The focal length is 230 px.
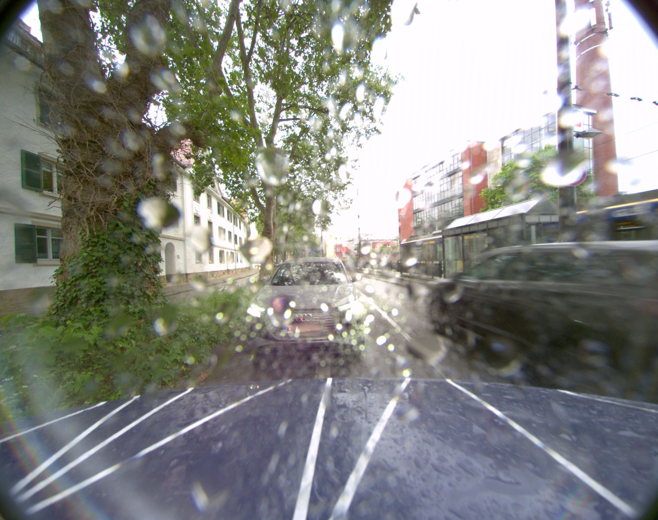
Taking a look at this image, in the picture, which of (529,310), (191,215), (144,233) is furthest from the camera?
(191,215)

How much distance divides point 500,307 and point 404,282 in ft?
40.8

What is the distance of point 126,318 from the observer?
305 centimetres

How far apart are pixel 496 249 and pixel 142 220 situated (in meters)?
10.4

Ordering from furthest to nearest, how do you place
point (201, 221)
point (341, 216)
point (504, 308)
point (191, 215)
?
point (201, 221), point (191, 215), point (341, 216), point (504, 308)

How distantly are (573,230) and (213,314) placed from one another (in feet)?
41.0

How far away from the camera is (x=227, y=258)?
32258 millimetres

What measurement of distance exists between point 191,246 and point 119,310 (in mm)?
20370

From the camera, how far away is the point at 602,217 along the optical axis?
766 centimetres

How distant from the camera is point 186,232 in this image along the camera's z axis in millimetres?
20038

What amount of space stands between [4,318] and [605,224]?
69.0ft

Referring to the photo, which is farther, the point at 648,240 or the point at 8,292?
the point at 8,292

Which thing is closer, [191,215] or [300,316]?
[300,316]

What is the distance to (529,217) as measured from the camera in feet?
24.9

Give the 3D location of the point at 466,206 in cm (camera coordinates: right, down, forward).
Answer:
(1993, -823, 3389)

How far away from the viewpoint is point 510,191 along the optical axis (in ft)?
80.8

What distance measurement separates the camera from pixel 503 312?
9.27 ft

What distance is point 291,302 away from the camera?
3597 mm

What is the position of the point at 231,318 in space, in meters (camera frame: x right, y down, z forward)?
(-2.33, 1.30, 5.44)

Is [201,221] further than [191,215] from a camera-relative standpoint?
Yes

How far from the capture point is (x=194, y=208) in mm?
21705

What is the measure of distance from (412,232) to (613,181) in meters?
26.1

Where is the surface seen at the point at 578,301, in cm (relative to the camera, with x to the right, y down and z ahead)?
(231, 36, 215)
